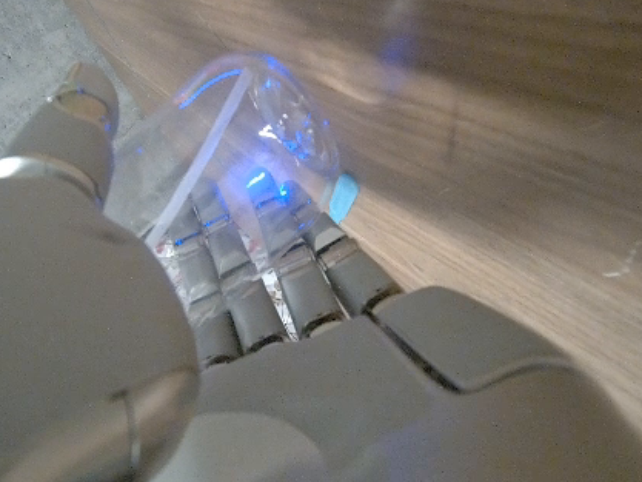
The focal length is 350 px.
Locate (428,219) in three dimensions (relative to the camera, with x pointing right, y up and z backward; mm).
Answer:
(50, 9, -179)

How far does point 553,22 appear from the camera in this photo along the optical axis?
0.09 m

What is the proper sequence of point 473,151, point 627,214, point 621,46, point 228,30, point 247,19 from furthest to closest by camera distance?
point 228,30 → point 247,19 → point 473,151 → point 627,214 → point 621,46

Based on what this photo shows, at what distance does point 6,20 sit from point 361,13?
0.74 metres

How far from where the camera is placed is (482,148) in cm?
12.7

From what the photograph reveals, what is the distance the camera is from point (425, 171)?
156 millimetres

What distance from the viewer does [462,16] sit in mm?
103

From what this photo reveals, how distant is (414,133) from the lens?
145 mm

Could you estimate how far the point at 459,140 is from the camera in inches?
5.21

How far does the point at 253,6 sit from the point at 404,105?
0.292 ft

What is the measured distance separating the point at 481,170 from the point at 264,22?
4.58 inches

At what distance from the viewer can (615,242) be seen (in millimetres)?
116

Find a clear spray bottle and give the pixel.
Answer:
[239,117]

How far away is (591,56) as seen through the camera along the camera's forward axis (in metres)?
0.09

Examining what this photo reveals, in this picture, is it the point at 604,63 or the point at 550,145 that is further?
the point at 550,145

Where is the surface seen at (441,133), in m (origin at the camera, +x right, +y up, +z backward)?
(0.041, 0.035, -0.136)

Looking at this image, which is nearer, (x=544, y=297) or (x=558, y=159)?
(x=558, y=159)

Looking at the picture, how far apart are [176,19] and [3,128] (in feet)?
2.02
